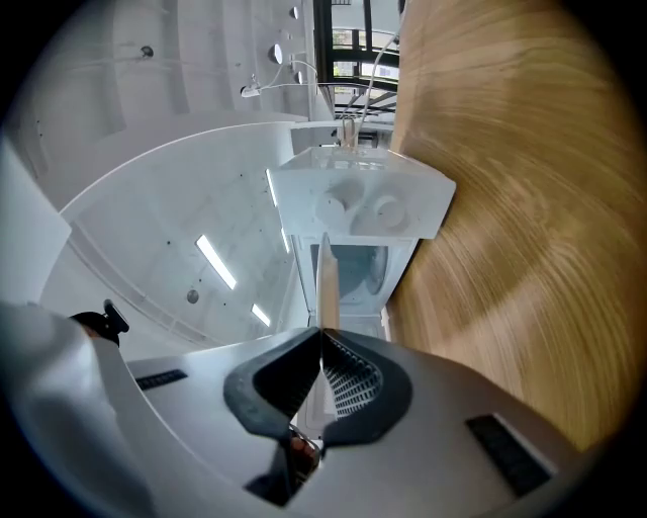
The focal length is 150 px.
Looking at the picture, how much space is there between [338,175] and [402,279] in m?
0.31

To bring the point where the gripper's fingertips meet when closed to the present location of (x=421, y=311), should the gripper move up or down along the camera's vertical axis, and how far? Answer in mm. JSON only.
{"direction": "down", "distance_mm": 56}

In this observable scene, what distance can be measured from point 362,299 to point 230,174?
4494mm

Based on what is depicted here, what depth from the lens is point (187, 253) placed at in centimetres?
229.1

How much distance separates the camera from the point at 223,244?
11.045 ft

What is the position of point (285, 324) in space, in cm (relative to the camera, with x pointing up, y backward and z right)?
(-240.9, -509.9, -141.0)

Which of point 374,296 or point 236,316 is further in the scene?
point 236,316

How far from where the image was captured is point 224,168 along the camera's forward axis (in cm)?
308.0

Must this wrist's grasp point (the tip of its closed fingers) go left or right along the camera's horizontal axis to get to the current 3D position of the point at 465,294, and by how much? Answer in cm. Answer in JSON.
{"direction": "right", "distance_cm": 19.3}

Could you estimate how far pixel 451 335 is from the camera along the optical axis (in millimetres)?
173

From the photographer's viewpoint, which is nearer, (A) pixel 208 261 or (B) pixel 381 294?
(B) pixel 381 294

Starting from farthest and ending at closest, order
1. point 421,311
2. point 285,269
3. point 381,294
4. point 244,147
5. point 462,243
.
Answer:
point 285,269 > point 244,147 > point 381,294 > point 421,311 > point 462,243

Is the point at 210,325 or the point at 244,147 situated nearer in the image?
the point at 210,325

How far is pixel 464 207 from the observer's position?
15.8 centimetres

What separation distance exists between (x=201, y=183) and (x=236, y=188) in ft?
4.11

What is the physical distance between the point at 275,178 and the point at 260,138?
5.72 m

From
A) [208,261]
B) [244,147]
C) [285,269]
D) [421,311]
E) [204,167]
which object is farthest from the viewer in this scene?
[285,269]

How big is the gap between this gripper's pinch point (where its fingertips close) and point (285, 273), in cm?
630.8

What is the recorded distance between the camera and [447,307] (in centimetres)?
19.2

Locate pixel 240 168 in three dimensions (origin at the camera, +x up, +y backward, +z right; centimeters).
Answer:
(251.9, -368.4, -242.7)

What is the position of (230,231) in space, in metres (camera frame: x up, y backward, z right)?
(0.672, -3.632, -2.479)

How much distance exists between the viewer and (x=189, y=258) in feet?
7.69

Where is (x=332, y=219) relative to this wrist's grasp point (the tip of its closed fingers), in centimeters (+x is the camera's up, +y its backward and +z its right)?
(10.1, -8.3, 1.6)

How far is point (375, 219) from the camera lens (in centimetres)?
20.0

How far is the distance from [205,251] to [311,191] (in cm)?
243.7

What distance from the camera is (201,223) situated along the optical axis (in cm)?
262.0

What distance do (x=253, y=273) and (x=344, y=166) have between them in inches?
207.01
